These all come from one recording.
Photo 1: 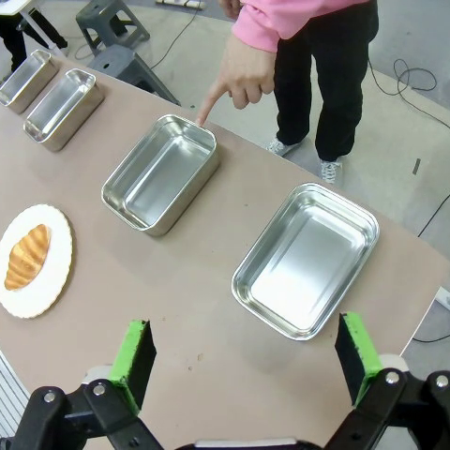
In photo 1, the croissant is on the left.
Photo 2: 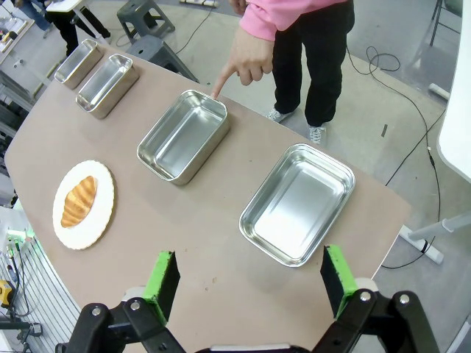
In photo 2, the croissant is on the left.
